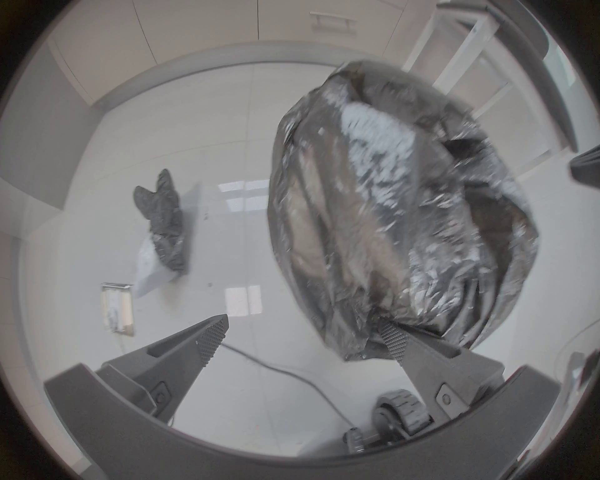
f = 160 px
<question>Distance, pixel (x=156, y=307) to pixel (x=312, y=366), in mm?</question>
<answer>333 millimeters</answer>
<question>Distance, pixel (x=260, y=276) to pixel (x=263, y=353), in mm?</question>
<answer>146 millimeters</answer>
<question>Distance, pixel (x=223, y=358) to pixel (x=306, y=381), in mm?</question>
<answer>166 millimeters</answer>
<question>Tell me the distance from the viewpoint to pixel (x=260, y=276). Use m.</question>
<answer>0.286 meters</answer>
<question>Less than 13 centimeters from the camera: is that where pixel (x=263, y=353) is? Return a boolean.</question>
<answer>false</answer>
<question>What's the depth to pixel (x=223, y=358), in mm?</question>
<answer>245 millimeters</answer>
